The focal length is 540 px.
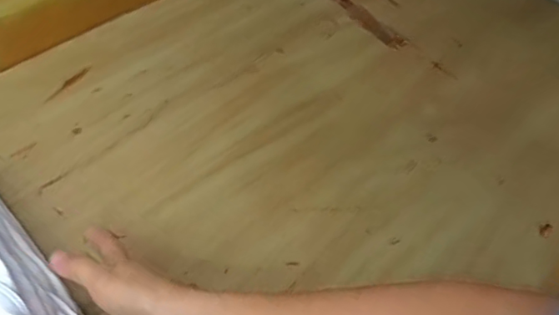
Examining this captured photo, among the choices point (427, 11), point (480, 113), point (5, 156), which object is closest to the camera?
point (5, 156)

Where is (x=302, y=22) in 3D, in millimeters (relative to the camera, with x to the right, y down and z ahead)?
(30, -177, 699)

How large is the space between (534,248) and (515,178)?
8.0 centimetres

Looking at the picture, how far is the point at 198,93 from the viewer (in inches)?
24.81

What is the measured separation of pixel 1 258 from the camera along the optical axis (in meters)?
0.367

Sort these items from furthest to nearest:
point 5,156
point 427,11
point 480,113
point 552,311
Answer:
point 427,11 → point 480,113 → point 5,156 → point 552,311

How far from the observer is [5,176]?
0.547 meters

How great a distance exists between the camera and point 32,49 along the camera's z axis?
63.8cm

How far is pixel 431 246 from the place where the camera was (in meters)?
0.526

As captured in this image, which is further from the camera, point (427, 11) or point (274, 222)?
point (427, 11)

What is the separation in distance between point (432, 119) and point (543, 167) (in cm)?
12.8

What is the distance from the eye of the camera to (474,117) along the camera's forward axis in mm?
616

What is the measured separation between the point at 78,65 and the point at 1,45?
0.271 feet

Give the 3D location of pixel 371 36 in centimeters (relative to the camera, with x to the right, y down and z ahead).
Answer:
(11.9, -15.6, 68.9)

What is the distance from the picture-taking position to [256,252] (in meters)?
0.512

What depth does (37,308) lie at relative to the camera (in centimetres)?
36.1

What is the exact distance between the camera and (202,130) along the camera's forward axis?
1.957ft

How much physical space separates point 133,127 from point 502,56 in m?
0.467

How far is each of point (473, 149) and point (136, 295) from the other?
0.400 meters

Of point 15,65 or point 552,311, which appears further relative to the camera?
point 15,65

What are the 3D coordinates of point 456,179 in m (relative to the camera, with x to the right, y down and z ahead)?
(0.186, 0.022, 0.566)

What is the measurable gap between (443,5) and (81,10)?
1.560 feet

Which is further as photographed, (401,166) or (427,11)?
(427,11)
